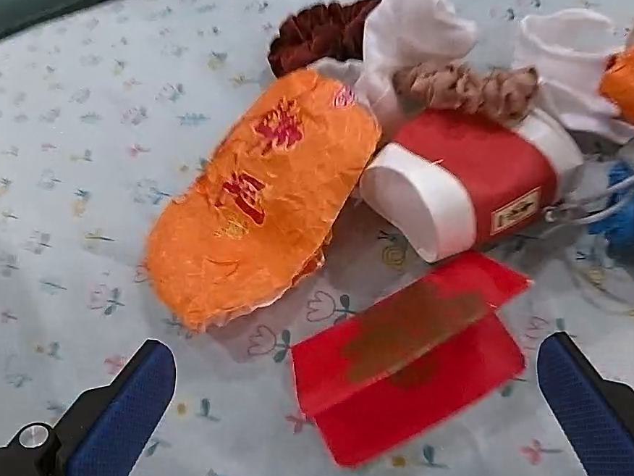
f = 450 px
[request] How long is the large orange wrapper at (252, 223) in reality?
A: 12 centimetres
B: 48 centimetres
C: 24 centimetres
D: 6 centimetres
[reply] A
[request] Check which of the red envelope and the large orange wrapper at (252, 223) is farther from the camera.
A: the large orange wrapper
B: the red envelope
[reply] A
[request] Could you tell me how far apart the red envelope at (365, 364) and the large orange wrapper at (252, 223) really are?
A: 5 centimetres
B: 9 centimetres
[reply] B
